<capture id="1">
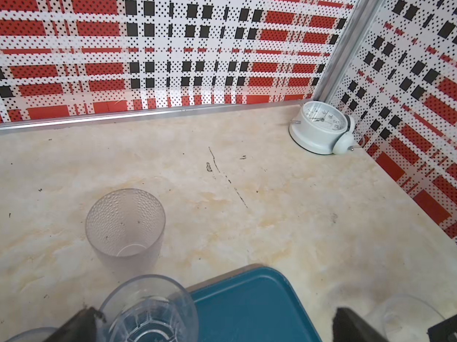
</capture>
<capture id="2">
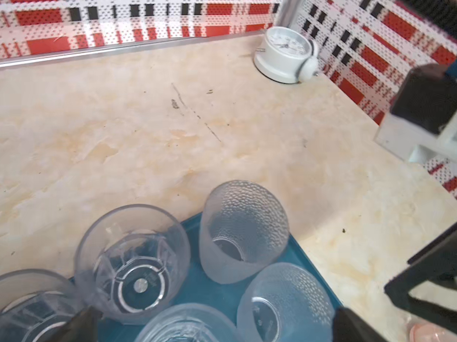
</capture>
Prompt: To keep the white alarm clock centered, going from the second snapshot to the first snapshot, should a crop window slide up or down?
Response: down

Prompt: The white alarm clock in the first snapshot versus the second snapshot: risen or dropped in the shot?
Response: dropped

